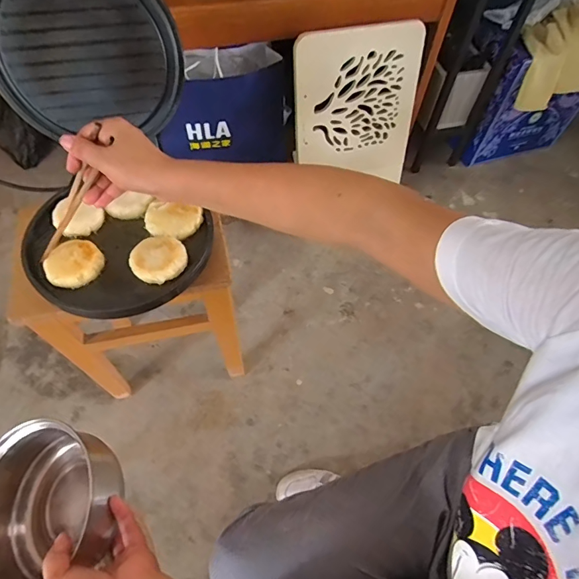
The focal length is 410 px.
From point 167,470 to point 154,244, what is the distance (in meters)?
0.542

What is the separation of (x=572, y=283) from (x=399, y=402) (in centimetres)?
75.8

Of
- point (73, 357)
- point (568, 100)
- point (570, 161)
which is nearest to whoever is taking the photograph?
point (73, 357)

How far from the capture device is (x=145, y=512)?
0.808 m

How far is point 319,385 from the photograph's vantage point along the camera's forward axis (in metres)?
0.956

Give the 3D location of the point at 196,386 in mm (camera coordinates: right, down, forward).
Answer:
(-217, 226, 951)

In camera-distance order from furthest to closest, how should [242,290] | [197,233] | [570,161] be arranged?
[570,161]
[242,290]
[197,233]

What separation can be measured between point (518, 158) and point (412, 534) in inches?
55.27

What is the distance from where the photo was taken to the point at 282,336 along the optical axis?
1.019 m

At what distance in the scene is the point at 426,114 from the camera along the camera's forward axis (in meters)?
1.215

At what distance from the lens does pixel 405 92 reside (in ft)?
3.237

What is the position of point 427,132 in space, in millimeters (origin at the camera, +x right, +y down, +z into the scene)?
(433, -491, 1278)

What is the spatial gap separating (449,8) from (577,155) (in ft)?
2.972

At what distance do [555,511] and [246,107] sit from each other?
0.908m

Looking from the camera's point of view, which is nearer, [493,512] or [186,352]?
[493,512]

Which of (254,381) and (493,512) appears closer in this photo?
(493,512)

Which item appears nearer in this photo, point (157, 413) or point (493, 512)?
point (493, 512)

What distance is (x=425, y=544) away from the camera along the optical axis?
46.5cm

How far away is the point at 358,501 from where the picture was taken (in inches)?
18.83

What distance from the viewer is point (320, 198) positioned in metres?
0.376

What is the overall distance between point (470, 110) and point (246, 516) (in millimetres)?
1234

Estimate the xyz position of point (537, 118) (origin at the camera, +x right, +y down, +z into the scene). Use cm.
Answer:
(79.1, -54.4, 130.0)

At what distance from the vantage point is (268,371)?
975 mm
